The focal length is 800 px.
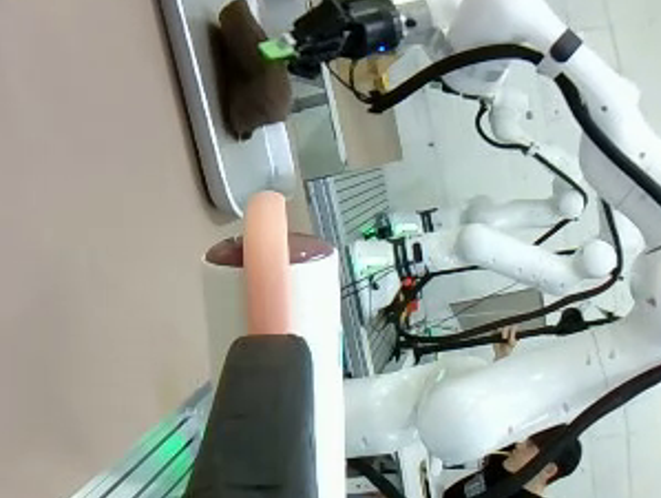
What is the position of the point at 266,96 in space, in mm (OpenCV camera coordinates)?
(-72, -180, 924)

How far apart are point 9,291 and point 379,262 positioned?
2.010 meters

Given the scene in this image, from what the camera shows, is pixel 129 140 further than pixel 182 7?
No

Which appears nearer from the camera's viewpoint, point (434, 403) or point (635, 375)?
point (635, 375)

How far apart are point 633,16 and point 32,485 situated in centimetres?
391.6

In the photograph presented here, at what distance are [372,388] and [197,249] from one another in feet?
1.401

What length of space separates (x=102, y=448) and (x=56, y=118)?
0.821ft

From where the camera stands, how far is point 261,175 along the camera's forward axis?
1.040 m

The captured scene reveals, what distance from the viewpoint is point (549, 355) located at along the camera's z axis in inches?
39.03

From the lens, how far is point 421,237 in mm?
2507

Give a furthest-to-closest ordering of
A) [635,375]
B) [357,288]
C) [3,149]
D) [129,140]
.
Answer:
[357,288] > [635,375] > [129,140] > [3,149]

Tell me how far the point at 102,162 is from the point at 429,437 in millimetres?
617

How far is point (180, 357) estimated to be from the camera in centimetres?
71.1

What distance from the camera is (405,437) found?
3.567 ft

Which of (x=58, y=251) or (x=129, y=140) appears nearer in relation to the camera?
(x=58, y=251)

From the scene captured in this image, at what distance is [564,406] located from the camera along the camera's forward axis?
0.981 metres

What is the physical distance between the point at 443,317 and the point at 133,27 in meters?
2.550

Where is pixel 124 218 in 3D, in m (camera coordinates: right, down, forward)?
(-0.171, -0.029, 0.654)

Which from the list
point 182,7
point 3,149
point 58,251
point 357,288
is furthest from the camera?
point 357,288

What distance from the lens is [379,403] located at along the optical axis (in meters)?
1.095

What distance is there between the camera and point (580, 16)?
3.799 m

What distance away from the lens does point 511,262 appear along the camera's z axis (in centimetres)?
233.9

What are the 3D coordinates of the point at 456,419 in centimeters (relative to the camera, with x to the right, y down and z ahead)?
(16.8, 21.9, 102.2)
